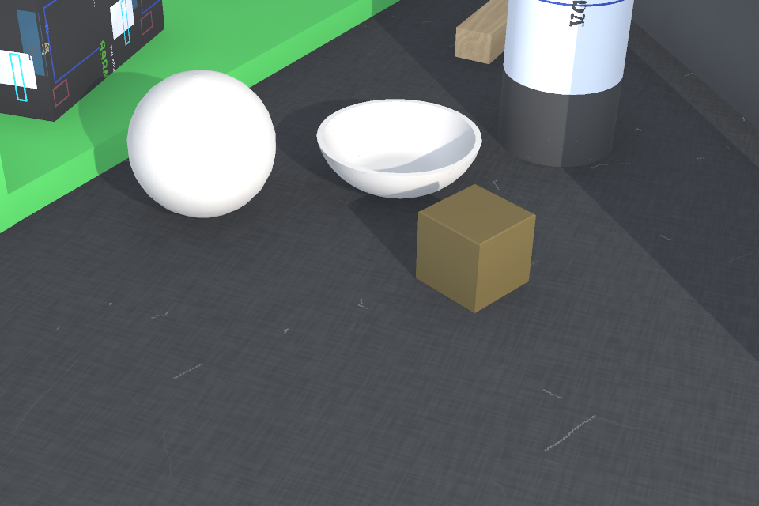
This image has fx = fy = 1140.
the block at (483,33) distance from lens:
66.9 cm
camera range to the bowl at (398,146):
57.8 cm
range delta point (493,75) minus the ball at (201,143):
17.9 cm
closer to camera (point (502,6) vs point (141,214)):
point (141,214)
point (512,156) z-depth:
58.3 cm
